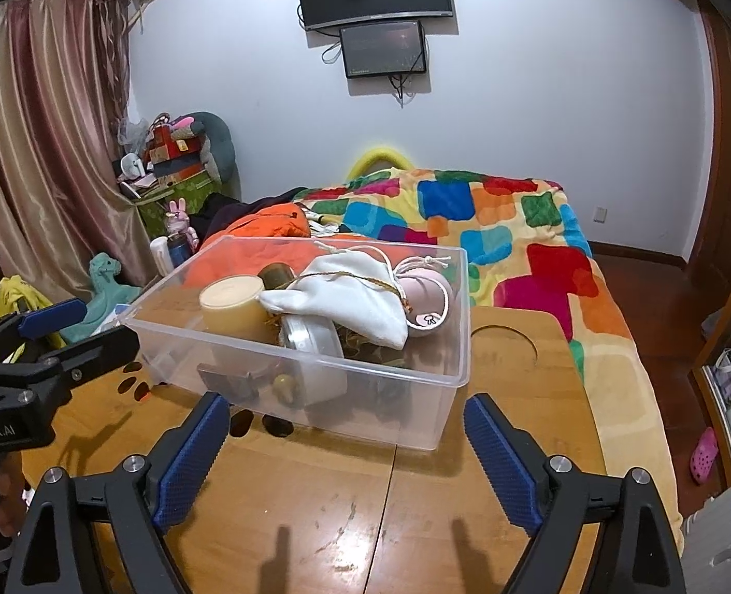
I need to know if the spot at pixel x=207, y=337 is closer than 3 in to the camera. Nope
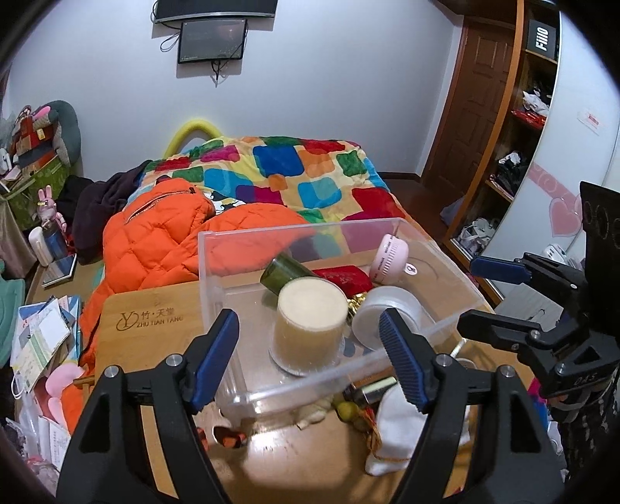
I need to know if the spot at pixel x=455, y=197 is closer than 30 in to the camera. Nope
